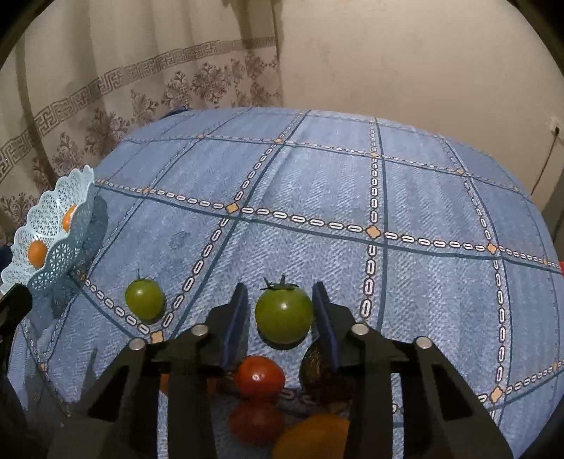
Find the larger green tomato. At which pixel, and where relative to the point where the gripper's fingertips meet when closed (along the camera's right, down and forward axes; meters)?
[283,316], offset (0.001, 0.006, -0.024)

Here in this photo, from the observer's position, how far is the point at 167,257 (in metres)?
0.17

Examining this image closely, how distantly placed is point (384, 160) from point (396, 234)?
119 mm

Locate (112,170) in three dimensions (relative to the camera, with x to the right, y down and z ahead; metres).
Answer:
(-0.287, -0.108, 0.279)

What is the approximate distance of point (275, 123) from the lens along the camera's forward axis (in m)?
0.32

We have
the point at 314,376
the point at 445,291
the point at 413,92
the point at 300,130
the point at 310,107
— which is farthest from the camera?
the point at 310,107

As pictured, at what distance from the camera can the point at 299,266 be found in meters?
0.15

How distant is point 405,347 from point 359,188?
0.534 feet

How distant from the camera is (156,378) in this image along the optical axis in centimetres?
5.6

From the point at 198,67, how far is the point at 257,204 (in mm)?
591

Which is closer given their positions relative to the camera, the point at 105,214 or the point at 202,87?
the point at 105,214

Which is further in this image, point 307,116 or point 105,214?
point 307,116

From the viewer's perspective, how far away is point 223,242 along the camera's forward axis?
0.568 feet

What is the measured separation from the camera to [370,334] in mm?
72

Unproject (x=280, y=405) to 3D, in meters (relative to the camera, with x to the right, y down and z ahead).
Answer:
(0.000, 0.098, 0.096)

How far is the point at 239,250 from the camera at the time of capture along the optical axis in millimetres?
168

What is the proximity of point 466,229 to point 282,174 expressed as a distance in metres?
0.20

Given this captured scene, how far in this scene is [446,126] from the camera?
2.167 ft
